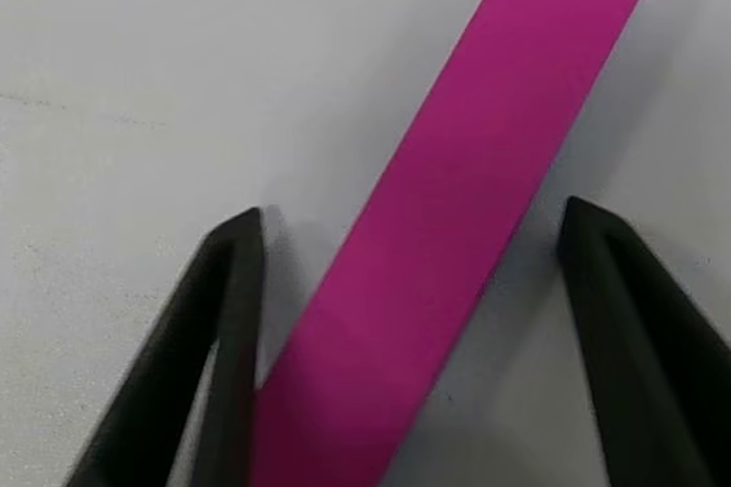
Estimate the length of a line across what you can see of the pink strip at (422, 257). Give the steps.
Real size ≈ 1.9 cm
Endpoints: (357, 222), (482, 291)
Apparent size = √((482 - 357)² + (291 - 222)²) = 143 px
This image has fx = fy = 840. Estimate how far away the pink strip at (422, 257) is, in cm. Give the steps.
Distance = focal length · real size / apparent size = 840 · 1.9 / 143 = 11.2 cm
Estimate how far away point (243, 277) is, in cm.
12.2
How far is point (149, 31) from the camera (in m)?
0.139
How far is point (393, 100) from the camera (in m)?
0.134
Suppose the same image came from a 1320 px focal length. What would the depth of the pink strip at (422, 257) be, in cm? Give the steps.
Distance = focal length · real size / apparent size = 1320 · 1.9 / 143 = 17.5 cm
